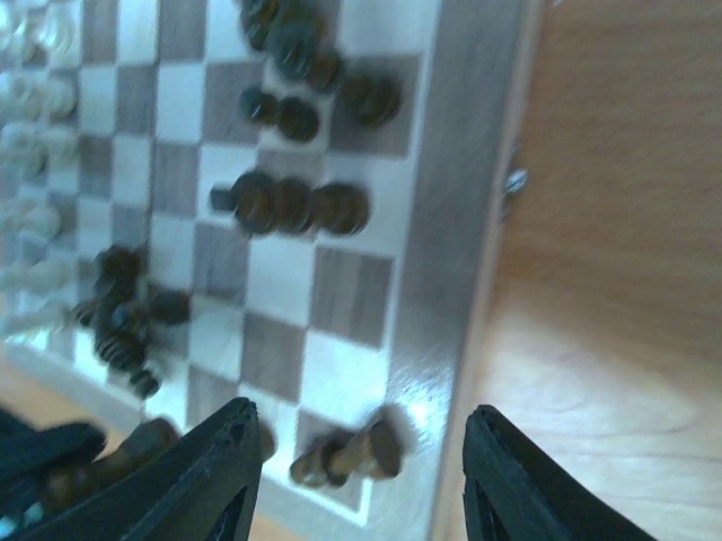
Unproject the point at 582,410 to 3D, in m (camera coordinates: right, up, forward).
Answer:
(0.070, -0.045, 0.139)

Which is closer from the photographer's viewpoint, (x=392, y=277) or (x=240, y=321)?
(x=392, y=277)

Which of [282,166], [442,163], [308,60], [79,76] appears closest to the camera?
[308,60]

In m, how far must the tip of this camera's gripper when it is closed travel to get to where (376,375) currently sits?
0.051

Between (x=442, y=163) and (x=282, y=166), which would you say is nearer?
(x=442, y=163)

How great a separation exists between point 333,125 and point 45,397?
0.988 feet

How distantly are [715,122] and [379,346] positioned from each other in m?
0.113

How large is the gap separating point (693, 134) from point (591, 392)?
80 mm

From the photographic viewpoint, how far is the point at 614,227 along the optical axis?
5.11 inches

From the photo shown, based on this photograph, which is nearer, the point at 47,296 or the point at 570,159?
the point at 570,159

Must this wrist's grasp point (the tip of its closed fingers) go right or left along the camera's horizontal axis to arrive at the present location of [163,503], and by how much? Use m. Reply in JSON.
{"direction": "left", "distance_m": 0.026}

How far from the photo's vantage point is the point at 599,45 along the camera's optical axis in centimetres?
12.7

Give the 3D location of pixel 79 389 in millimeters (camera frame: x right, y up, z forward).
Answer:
(-152, -66, 237)

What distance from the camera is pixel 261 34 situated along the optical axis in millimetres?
140

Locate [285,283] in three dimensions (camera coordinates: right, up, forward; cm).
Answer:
(-2.7, -0.5, 16.0)

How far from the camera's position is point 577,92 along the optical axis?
13.1 centimetres

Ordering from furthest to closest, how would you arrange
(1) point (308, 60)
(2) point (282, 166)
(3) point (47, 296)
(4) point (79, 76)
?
1. (3) point (47, 296)
2. (4) point (79, 76)
3. (2) point (282, 166)
4. (1) point (308, 60)

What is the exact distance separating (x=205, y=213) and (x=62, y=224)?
109mm

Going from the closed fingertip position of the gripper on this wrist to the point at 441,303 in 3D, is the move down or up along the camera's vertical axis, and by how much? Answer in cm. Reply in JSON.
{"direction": "up", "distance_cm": 2.2}

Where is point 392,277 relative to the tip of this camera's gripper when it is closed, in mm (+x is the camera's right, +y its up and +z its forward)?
(8, 30, 44)

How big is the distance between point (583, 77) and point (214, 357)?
166 mm

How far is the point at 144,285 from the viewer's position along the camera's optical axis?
200 mm

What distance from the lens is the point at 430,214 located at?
0.432 feet

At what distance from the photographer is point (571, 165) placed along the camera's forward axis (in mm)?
134

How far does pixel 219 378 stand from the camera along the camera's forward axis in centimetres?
18.2

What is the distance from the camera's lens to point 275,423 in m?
0.170
